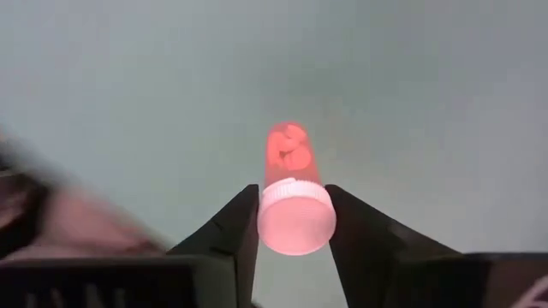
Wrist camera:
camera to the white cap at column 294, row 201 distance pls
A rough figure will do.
3in.
